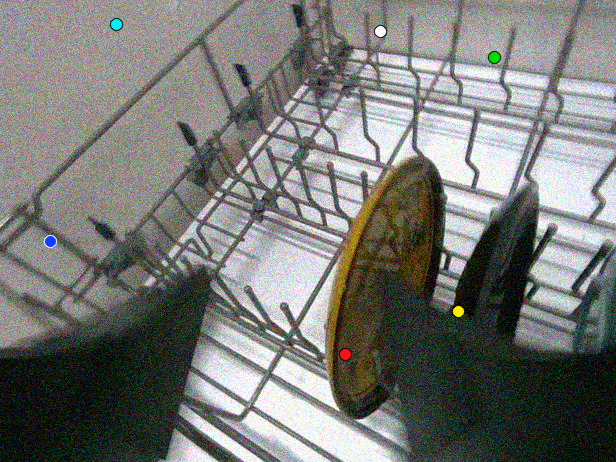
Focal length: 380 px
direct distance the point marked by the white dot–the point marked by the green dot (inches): 5
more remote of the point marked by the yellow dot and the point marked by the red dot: point marked by the red dot
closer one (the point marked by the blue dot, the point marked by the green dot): point marked by the blue dot
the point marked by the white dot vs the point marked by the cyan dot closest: point marked by the cyan dot
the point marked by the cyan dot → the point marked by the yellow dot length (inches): 12
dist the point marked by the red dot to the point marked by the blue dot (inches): 8
